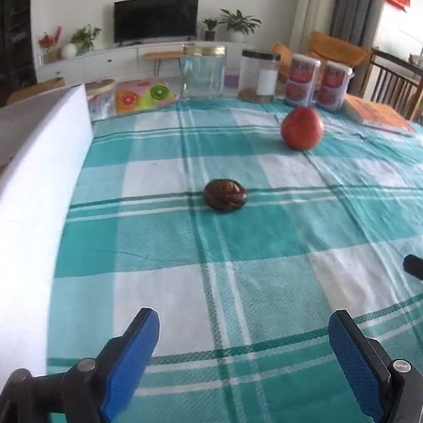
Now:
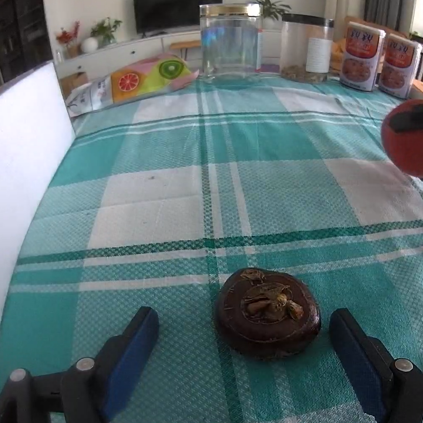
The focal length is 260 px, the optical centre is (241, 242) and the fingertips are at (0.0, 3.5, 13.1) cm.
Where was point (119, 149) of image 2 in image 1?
[129, 147]
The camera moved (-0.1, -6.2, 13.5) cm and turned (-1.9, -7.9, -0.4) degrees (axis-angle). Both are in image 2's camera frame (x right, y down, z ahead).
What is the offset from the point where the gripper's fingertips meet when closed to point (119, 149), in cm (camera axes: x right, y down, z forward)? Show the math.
In image 1: (129, 147)
Lens distortion: too large to triangulate
Estimated depth ≈ 21.3 cm
Right of the camera ≈ -11.5 cm
Down from the camera ≈ -8.7 cm
Offset = (right, down, depth) - fingertips = (-11.5, -8.7, 21.3) - (0.0, 3.5, 13.1) = (-11.5, -12.2, 8.2) cm
If I closed now, would that point be between the fingertips? no
